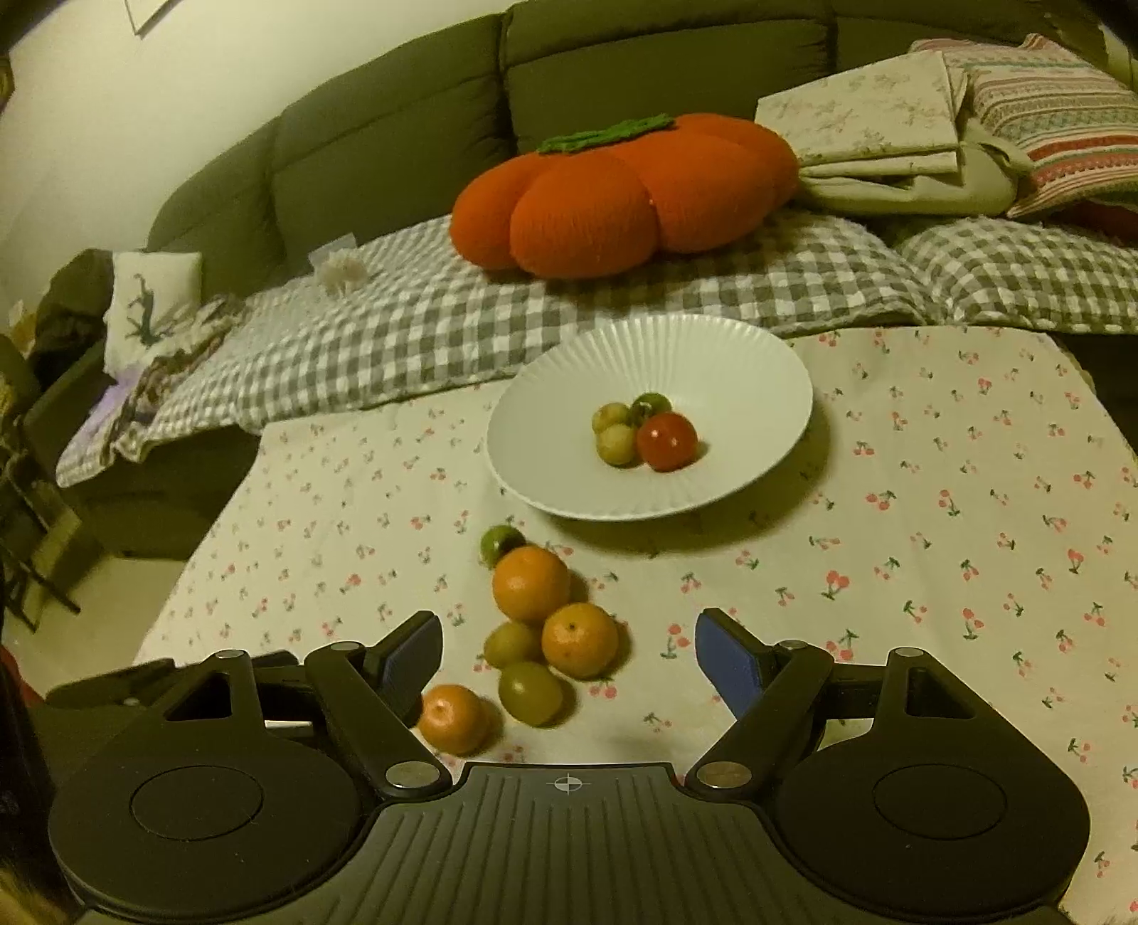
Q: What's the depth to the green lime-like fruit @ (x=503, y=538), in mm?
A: about 294 mm
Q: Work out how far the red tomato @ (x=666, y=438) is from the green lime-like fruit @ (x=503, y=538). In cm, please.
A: about 11.0 cm
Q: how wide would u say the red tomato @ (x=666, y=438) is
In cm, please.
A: about 3.7 cm
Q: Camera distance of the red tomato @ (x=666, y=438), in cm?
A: about 30.8 cm
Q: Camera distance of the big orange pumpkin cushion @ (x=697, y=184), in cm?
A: about 36.3 cm
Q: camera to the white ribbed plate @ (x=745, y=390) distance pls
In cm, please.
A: about 33.5 cm
